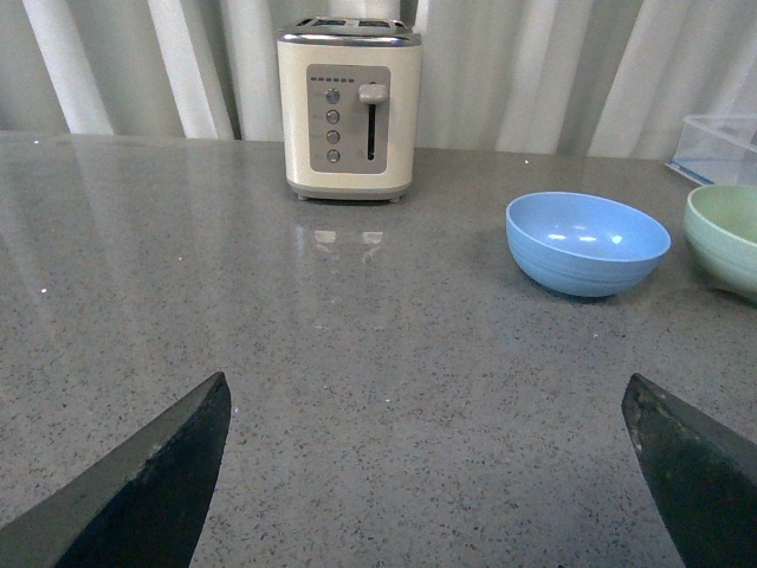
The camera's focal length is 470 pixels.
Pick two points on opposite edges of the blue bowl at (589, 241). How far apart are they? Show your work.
Actual size ≈ 12.4 cm
Opposite edges: (506, 236), (664, 255)
Size in the image = √((664 − 506)² + (255 − 236)²) = 159 px
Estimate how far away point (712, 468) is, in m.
0.077
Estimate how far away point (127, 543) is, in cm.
6.6
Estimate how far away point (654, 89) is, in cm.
73.0
